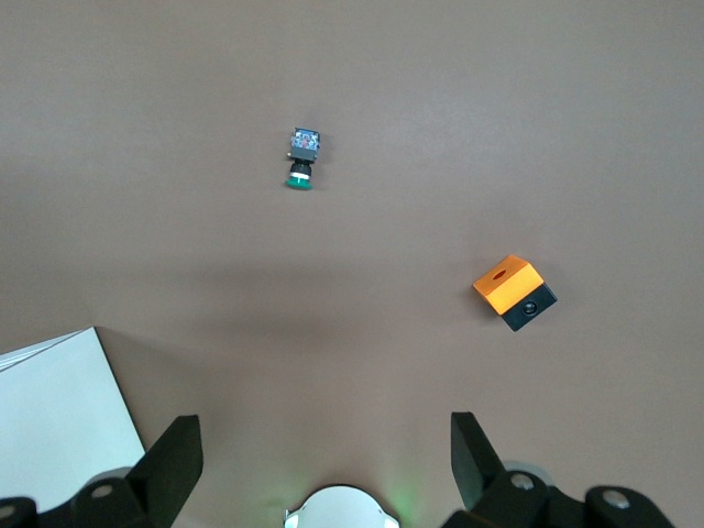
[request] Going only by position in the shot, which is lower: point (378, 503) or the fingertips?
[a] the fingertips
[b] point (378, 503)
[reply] b
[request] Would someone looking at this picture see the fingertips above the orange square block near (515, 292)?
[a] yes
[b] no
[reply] b
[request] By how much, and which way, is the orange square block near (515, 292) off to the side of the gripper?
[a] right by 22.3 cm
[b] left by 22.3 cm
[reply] a
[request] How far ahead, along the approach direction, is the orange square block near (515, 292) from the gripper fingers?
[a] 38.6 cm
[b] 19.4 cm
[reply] a
